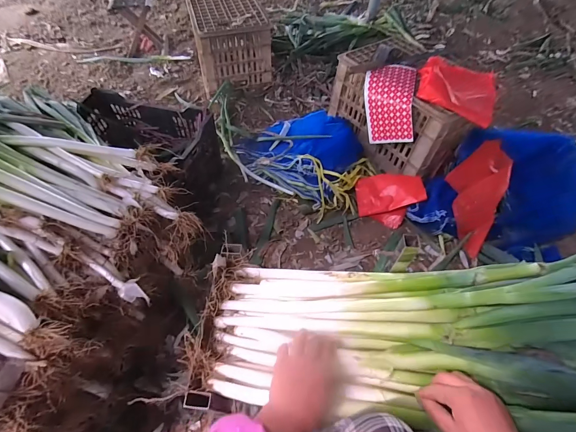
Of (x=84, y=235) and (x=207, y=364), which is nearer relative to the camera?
(x=207, y=364)

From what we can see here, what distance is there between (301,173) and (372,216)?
28.7 cm

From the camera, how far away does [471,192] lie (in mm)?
953

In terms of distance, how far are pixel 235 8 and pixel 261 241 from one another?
3.671 ft

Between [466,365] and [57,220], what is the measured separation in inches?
31.26

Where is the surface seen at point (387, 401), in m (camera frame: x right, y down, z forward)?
(0.142, 0.267, 0.445)

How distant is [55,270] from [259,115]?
1038mm

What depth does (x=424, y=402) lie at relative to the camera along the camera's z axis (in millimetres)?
423

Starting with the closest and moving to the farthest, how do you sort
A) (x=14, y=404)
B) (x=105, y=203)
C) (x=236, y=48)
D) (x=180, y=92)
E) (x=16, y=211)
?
1. (x=14, y=404)
2. (x=16, y=211)
3. (x=105, y=203)
4. (x=236, y=48)
5. (x=180, y=92)

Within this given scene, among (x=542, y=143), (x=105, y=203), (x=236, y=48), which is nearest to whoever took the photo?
(x=105, y=203)

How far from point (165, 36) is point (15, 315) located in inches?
72.33

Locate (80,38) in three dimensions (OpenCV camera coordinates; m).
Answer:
(-1.279, -1.094, 1.772)

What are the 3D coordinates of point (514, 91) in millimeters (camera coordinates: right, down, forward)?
(1185, -653, 1645)

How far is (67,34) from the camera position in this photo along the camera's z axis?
1.79m

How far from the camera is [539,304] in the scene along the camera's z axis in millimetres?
444

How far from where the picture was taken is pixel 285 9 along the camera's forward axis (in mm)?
2072

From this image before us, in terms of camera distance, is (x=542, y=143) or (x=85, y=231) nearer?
(x=85, y=231)

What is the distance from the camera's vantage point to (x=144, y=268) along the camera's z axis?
723 millimetres

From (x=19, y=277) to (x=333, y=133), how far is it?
975mm

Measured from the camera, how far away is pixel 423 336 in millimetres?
459

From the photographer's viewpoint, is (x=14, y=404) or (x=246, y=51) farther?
(x=246, y=51)

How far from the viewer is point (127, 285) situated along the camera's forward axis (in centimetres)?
63.2

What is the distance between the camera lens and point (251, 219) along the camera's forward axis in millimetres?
1051
